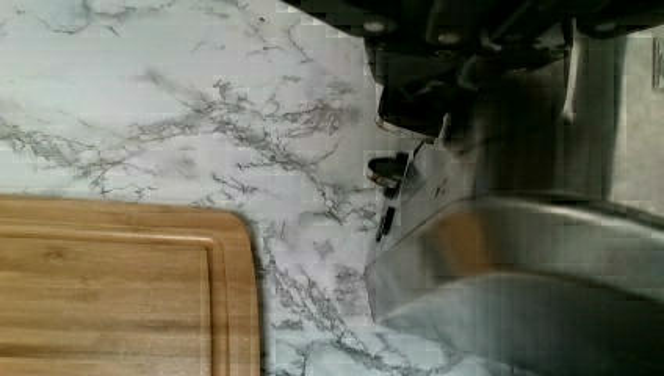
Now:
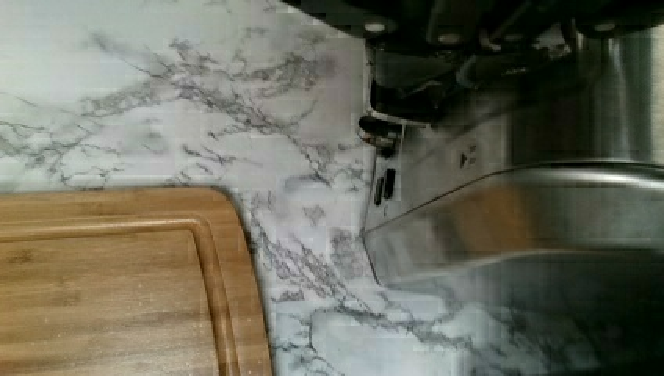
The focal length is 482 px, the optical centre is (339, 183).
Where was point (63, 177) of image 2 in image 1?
[103, 190]
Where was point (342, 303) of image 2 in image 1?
[339, 339]
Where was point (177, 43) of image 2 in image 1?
[220, 84]
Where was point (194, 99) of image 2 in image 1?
[228, 133]
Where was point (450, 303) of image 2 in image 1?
[449, 354]
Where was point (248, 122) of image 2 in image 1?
[272, 158]
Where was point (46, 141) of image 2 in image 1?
[94, 158]
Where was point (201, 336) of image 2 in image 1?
[198, 347]
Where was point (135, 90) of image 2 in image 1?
[178, 121]
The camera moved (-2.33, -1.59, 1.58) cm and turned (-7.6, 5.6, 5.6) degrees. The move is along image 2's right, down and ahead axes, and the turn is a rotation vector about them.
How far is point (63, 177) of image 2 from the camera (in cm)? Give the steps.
In image 1: (103, 190)
Lens distortion: small
Without the rotation = (103, 190) rotated by (7.6, -5.6, -5.6) degrees = (39, 151)
Parallax in y = 151 - 177 = -26 px
Pixels from centre = 151 - 183 = -32 px
Depth = (focal length × move down - pixels from centre × move ahead) / parallax = (482 × (-1.59) - (-32) × 1.58) / (-26) = (-766.38 - (-50.56)) / (-26) = -715.82 / (-26) = 27.5 cm
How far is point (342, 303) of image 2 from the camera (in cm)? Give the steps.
In image 1: (339, 339)
Lens distortion: small
Without the rotation = (339, 339) rotated by (7.6, -5.6, -5.6) degrees = (304, 273)
Parallax in x = 304 - 342 = -38 px
Pixels from centre = 304 - 339 = -35 px
Depth = (focal length × move right - pixels from centre × move ahead) / parallax = (482 × (-2.33) - (-35) × 1.58) / (-38) = (-1123.06 - (-55.3)) / (-38) = -1067.76 / (-38) = 28.1 cm
